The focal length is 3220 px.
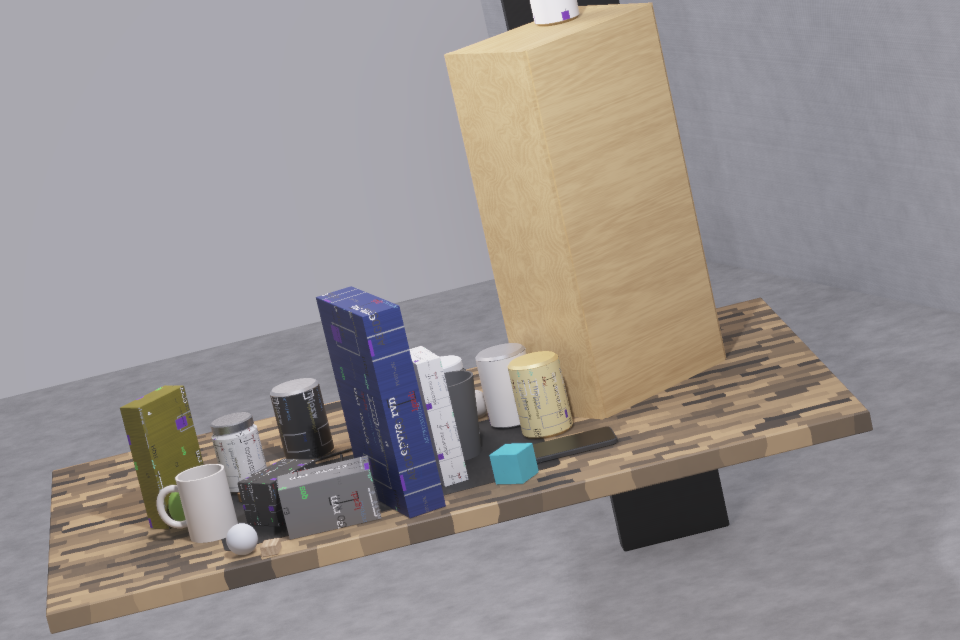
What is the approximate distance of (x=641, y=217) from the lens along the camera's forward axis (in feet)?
15.208

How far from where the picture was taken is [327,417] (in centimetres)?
494.2

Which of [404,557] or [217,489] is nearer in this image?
[217,489]

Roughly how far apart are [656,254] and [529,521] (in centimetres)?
231.1

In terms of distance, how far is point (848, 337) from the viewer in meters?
7.742

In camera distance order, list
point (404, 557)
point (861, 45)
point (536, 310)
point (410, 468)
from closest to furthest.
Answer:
point (410, 468) → point (536, 310) → point (404, 557) → point (861, 45)

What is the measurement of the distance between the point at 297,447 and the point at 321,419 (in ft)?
0.177

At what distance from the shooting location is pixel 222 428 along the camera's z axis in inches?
181.55

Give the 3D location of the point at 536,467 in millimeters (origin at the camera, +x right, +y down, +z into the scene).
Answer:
(78, 203, 4416)

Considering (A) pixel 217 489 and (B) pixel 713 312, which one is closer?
(A) pixel 217 489

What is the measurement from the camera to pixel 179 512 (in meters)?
4.505

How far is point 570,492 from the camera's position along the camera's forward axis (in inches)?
170.93

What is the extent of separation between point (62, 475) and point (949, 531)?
2041mm

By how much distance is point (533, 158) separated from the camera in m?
4.529

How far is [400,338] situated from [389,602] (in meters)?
2.353

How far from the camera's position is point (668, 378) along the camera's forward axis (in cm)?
468.5

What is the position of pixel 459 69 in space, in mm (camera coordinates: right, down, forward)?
(-29, -357, 4583)

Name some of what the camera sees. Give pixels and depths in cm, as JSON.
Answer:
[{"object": "can", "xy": [540, 395], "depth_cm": 455.3}, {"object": "phone", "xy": [574, 444], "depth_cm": 448.4}]
